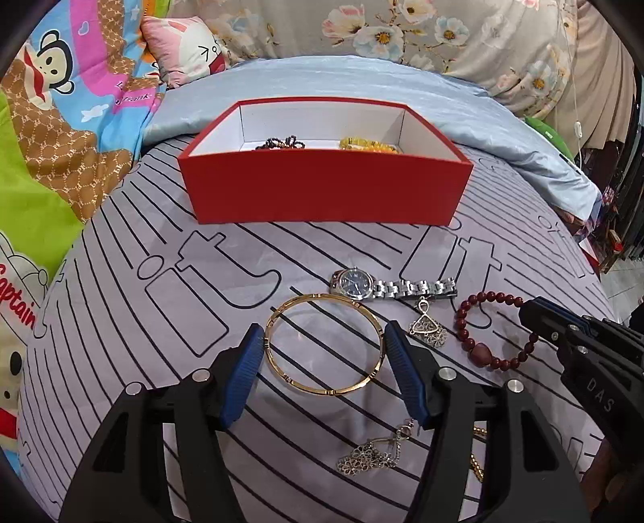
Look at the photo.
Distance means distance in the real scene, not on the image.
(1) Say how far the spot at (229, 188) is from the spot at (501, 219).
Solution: Approx. 27.6 cm
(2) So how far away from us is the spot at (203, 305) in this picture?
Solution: Approx. 14.8 cm
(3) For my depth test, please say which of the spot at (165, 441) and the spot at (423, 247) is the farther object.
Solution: The spot at (423, 247)
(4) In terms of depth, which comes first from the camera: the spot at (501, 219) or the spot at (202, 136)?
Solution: The spot at (202, 136)
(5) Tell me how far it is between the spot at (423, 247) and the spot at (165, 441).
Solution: Approx. 22.7 cm
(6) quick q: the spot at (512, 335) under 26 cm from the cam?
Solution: Yes
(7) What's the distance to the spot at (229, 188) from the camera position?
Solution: Approx. 17.1 cm
